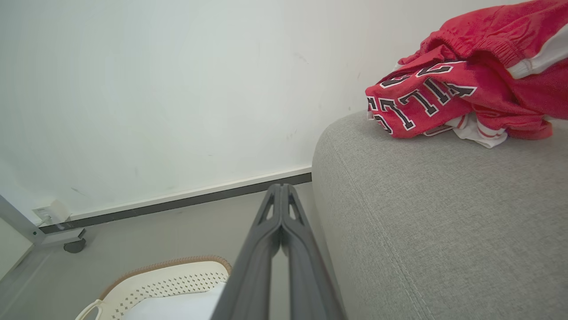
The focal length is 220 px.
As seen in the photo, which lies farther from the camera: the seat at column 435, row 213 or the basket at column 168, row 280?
That's the basket.

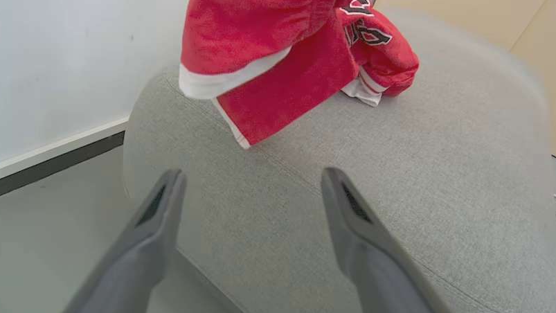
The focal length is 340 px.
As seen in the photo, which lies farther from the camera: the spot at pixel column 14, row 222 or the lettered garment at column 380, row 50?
That's the spot at pixel column 14, row 222.

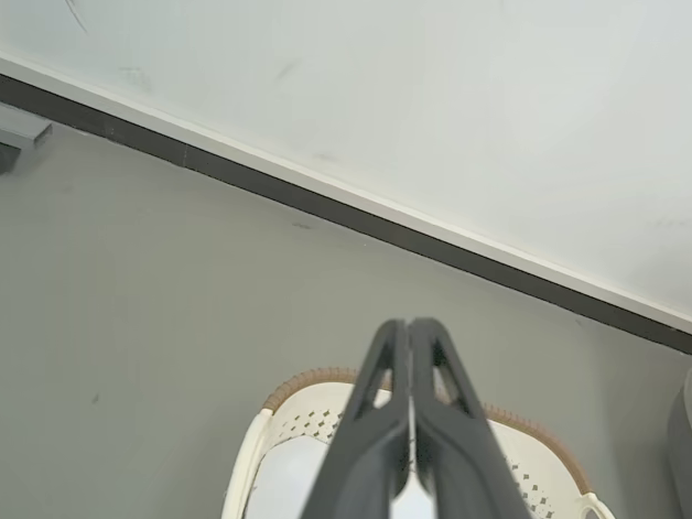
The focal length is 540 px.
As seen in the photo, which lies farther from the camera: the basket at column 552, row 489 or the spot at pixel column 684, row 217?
That's the spot at pixel column 684, row 217.

